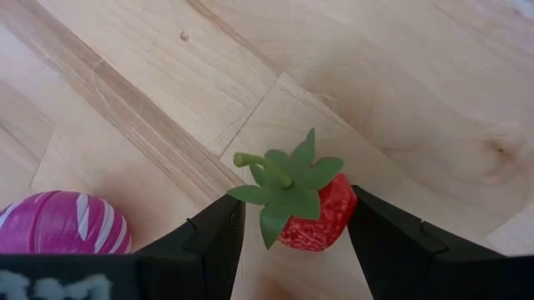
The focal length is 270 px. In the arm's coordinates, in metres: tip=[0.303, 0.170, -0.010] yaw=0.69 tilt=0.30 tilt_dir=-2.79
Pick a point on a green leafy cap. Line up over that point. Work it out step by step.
Green leafy cap: at (287, 180)
Going straight down, the gripper lands at: (294, 197)
Gap right in the image ≈ 0.002 m
Gap up in the image ≈ 0.017 m
Image right, in the arm's axes = (cos(yaw), sin(yaw)) = (cos(0.69), sin(0.69)) = (0.771, 0.637)
Image up, in the arm's axes = (-sin(yaw), cos(yaw)) = (-0.637, 0.771)
Move = gap right × image right + gap up × image up = 0.002 × (0.771, 0.637) + 0.017 × (-0.637, 0.771) = (-0.009, 0.014) m
Goal = tip + move = (0.303, 0.170) + (-0.009, 0.014) = (0.294, 0.184) m
Distance to move = √((-0.009)² + 0.014²) = 0.017 m
Lined up before moving (within 0.02 m)? 0.017 < 0.02, so yes
